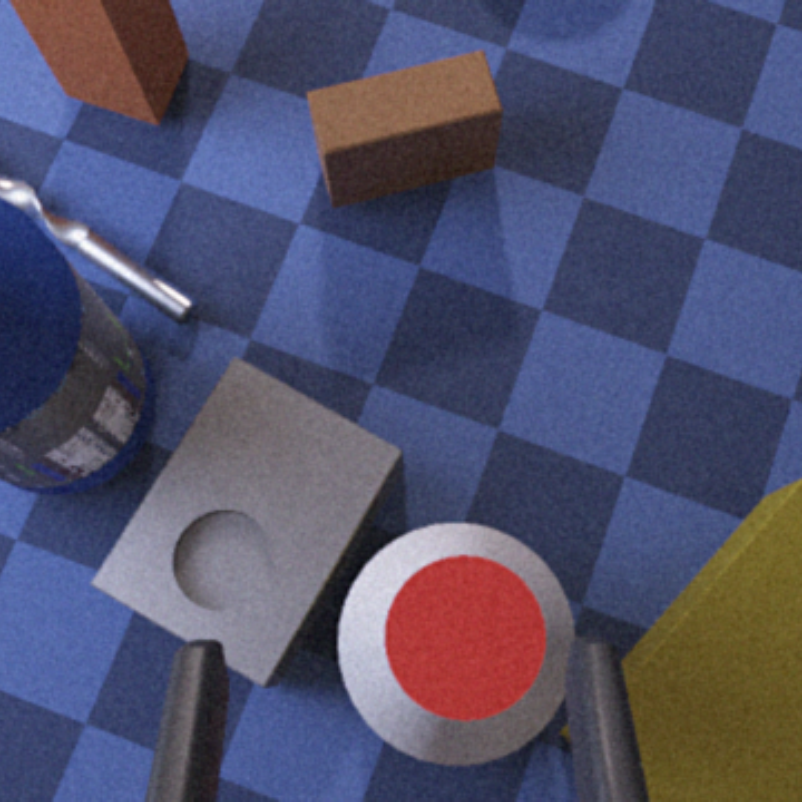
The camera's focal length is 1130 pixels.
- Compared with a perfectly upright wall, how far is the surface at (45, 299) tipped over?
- About 31 degrees
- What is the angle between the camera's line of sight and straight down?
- About 13 degrees
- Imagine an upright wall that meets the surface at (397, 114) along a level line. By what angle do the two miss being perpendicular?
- About 0 degrees
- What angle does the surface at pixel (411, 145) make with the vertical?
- About 0 degrees
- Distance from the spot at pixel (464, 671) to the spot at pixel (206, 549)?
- About 124 millimetres
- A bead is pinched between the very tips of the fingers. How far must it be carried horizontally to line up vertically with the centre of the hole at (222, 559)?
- About 58 millimetres
